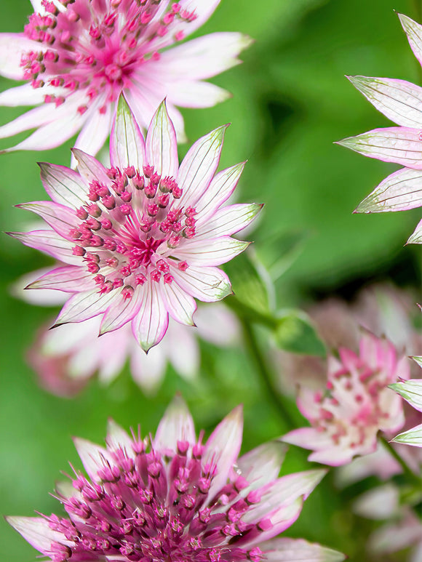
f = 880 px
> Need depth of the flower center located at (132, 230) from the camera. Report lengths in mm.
I'd say 108mm.
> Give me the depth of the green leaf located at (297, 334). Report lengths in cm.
Estimated at 12.8cm.
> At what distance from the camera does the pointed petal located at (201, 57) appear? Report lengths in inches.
It's about 4.5in away.
